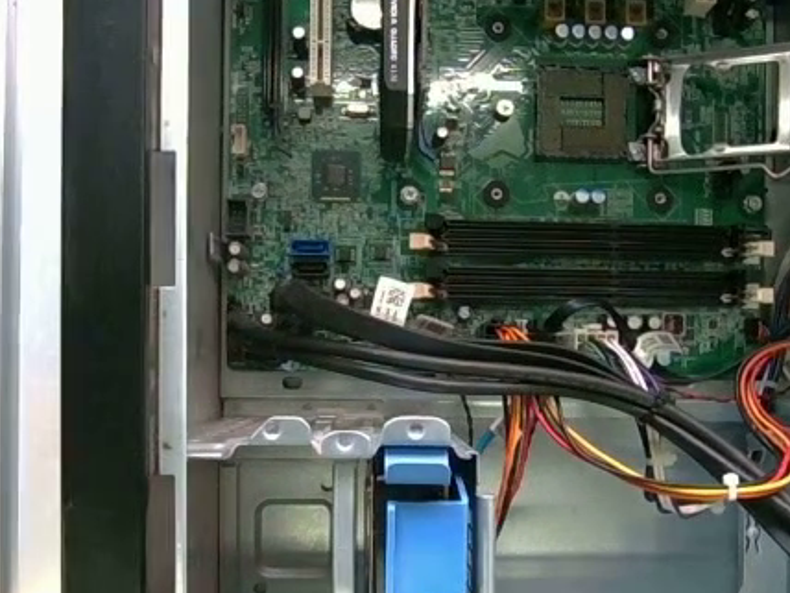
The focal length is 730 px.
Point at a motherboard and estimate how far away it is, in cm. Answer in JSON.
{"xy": [443, 106], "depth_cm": 32.8}
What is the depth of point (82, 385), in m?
0.166
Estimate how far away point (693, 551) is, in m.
0.355
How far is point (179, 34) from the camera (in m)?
0.173
